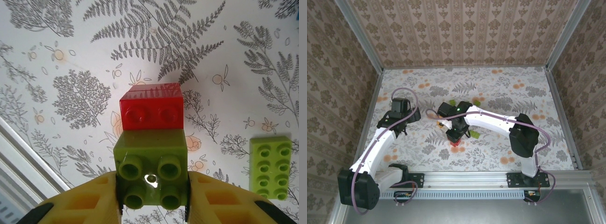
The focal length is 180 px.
- Of pixel (225,54) and the green brick located at (150,154), which sits deeper in the scene? Answer in a sentence.
- Of pixel (225,54) and the green brick located at (150,154), the more remote from the camera is pixel (225,54).
- does the camera sit more than 6 centimeters from the red brick located at (151,107)
- Yes.
- Are the camera and the counter located at (70,47) separated by more than 38 centimeters?
- No.
- I need to know: is pixel (129,31) over 9 centimeters from the camera?
- Yes.
